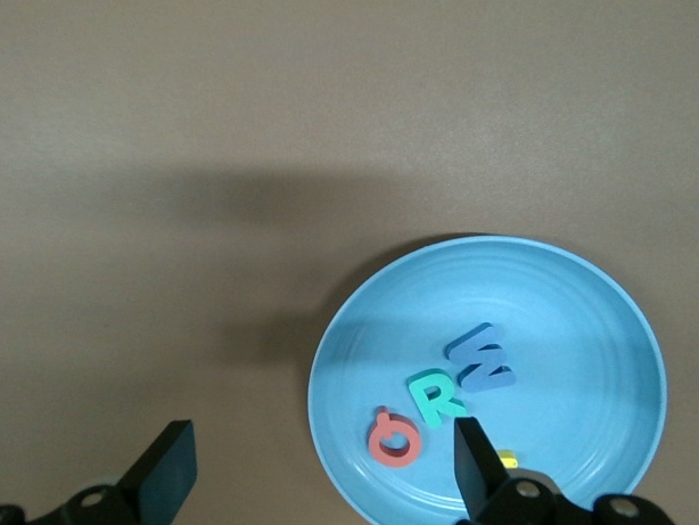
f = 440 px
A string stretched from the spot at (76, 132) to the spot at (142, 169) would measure 0.044 m.
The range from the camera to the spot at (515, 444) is 0.268 m.
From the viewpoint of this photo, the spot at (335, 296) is 0.263 m away.
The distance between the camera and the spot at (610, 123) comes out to 0.234 m.
